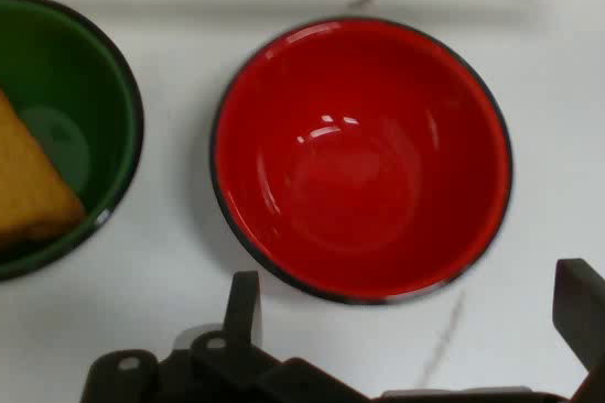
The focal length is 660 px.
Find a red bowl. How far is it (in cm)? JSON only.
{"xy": [363, 158], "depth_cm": 37.6}
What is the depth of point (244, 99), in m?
0.332
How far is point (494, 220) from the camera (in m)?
0.329
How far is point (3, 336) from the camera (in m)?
0.338
